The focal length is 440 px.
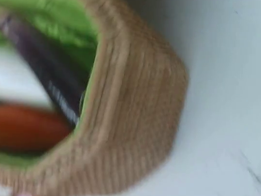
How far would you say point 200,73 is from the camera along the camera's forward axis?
42.2 cm

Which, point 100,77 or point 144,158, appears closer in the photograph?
point 100,77

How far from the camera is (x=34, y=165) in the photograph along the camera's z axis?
12.89 inches

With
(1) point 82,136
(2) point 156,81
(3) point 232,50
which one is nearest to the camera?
(1) point 82,136

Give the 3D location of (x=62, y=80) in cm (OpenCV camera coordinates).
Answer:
(-5.3, -1.4, 36.9)

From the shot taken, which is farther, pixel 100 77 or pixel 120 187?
pixel 120 187

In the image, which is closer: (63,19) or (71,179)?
(71,179)

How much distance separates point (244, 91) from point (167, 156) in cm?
9.5

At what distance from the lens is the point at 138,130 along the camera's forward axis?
13.98 inches

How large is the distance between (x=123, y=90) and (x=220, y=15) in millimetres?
153

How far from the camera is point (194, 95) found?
0.420 metres

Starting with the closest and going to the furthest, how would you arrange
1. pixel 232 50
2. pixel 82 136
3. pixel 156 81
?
1. pixel 82 136
2. pixel 156 81
3. pixel 232 50

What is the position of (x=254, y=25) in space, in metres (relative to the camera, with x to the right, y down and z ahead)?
(0.117, -0.069, 0.406)

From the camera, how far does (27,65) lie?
398mm

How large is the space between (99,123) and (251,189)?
0.503 ft

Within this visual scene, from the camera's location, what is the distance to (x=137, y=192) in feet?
1.391

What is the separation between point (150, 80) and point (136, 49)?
0.033 m

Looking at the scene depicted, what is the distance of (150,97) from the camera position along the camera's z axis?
1.184ft

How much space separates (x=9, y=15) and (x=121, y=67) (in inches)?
5.32

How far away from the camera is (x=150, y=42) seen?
1.201 ft

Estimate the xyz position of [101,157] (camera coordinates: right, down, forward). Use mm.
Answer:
(-21, 43, 326)

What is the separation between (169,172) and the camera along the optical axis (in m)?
0.415

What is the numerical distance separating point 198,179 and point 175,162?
2.8 centimetres
